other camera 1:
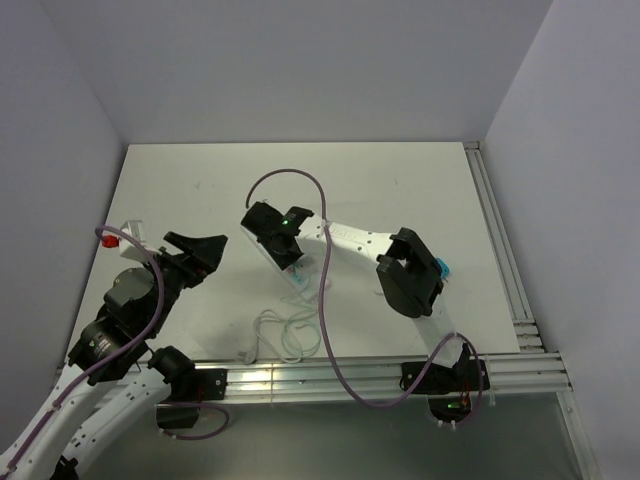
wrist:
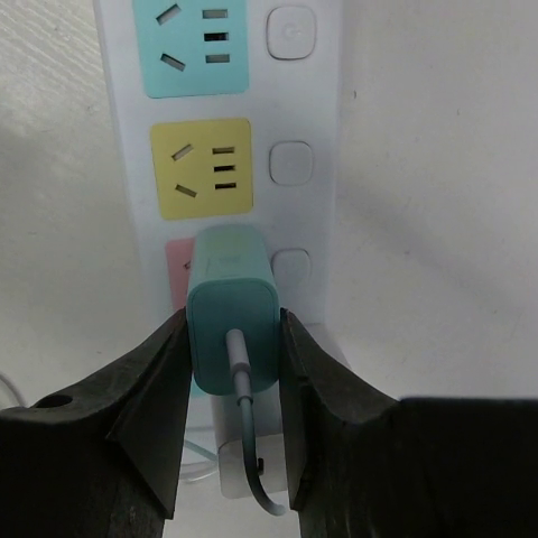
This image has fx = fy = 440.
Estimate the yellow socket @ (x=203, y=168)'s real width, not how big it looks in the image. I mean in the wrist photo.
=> 32 mm.
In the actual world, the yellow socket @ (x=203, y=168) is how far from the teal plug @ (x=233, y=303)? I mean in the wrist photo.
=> 50 mm.
